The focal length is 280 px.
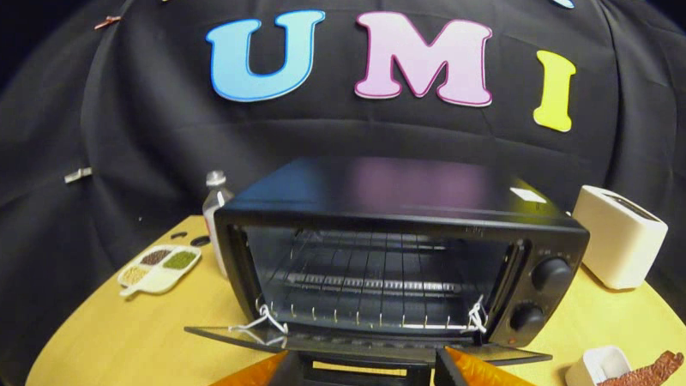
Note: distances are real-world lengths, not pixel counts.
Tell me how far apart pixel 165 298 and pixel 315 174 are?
0.329m

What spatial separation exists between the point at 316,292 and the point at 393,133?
52.5 centimetres

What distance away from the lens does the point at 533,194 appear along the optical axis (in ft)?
0.872

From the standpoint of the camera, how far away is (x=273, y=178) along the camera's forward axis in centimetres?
31.0

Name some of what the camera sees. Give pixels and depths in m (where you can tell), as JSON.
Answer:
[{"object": "wire rack", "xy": [368, 278]}, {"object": "white divided tray", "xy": [159, 268], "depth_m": 0.427}, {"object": "small bottle", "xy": [216, 210], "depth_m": 0.232}, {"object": "white pop-up toaster", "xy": [620, 235]}, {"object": "small white dish", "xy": [604, 368]}, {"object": "black toaster oven", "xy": [402, 252]}]

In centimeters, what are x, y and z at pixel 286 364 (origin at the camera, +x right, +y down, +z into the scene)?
(-3.1, 9.6, 11.3)

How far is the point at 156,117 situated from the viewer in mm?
679

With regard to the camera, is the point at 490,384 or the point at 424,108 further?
the point at 424,108

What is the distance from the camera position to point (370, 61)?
65.9 centimetres

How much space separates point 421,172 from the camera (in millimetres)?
326

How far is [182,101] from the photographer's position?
0.677m

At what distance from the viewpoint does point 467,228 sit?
192mm

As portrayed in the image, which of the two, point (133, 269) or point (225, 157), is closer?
point (133, 269)

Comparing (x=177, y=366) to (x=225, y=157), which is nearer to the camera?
(x=177, y=366)

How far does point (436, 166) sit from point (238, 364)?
0.372 m

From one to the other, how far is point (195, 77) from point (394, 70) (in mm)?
544

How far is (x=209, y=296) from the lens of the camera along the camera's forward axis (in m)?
0.369

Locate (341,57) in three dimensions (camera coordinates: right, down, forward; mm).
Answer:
(-12, -411, 660)
